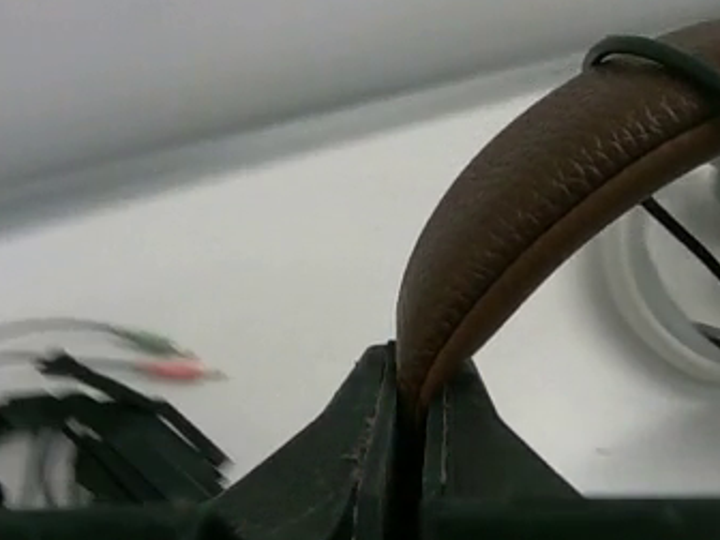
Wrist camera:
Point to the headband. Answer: (624,131)
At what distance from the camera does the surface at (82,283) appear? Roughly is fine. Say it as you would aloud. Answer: Five hundred thirty-eight millimetres
